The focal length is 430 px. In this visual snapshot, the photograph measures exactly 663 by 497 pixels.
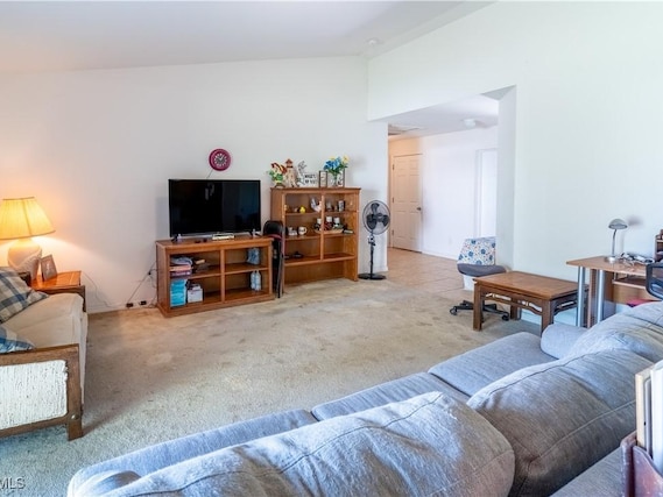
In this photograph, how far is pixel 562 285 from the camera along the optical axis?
11.8 ft

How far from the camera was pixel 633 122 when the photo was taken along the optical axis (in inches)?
131

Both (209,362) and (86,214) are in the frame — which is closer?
(209,362)

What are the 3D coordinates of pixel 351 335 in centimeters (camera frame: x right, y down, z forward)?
(17, 75, 371)

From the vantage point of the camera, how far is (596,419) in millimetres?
1044

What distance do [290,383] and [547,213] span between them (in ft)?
9.05

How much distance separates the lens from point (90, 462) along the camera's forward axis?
6.50 ft

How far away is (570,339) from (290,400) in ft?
5.09

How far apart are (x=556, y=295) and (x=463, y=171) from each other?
4.42 metres

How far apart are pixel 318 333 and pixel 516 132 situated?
2650mm

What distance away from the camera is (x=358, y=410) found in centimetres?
154

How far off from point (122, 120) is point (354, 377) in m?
3.46

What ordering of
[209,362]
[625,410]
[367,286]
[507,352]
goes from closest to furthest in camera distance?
[625,410]
[507,352]
[209,362]
[367,286]

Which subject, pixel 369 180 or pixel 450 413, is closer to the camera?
pixel 450 413

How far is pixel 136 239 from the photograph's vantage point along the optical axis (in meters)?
4.51

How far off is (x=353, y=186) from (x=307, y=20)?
250 centimetres

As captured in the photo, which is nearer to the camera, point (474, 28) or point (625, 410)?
point (625, 410)

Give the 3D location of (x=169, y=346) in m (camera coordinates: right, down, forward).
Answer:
(-1.32, 0.80, 3.46)

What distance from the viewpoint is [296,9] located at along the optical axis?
3.66m

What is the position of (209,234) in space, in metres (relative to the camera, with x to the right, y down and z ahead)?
(-1.37, -0.16, 4.77)

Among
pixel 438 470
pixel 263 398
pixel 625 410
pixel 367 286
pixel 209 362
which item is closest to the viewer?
pixel 438 470

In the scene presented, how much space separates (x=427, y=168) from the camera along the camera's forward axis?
26.6ft

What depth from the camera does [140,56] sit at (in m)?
3.99
